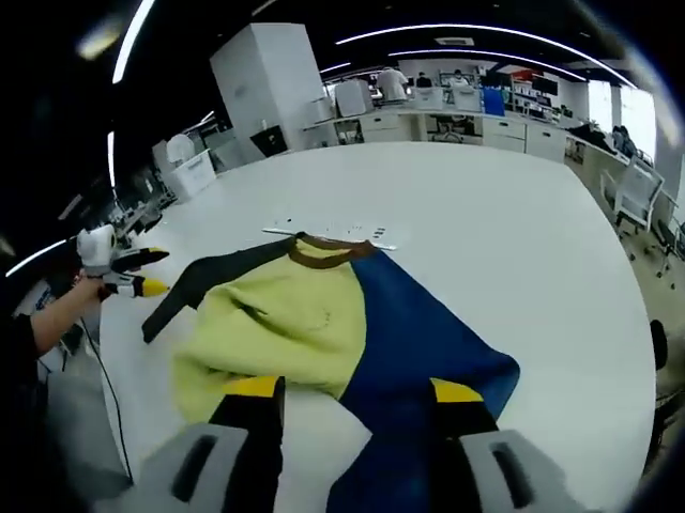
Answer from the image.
Query: Calculate the distance from the point at [258, 139] to the point at [401, 205]. (Unit: inches) Tell me briefly.
Result: Around 95.5 inches, point to point.
Query: Calculate the distance from the point at [196, 242] to the point at [379, 448]. (Unit: inches) Tell me briefly.
Result: Around 25.3 inches, point to point.
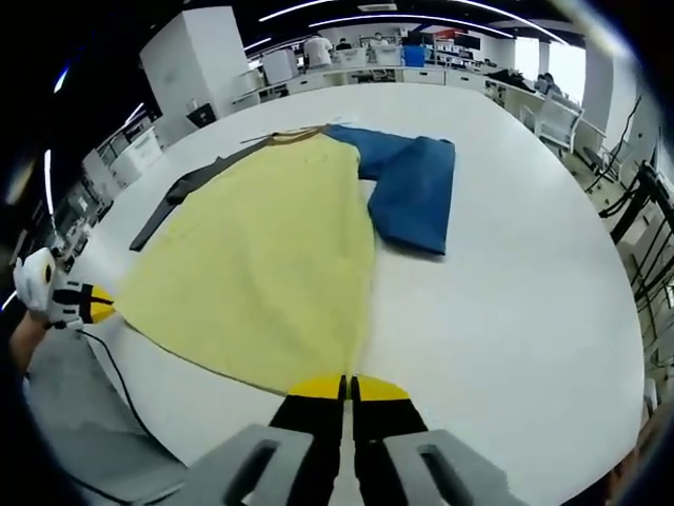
Query: Calculate the distance from the point at [473, 117] to the point at [532, 316]. (Unit: inches) Tell me briefly.
Result: Around 19.3 inches, point to point.
Query: Calculate the distance from the point at [380, 343] to the point at [331, 182]. (Unit: inches) Tell me briefly.
Result: Around 7.5 inches, point to point.
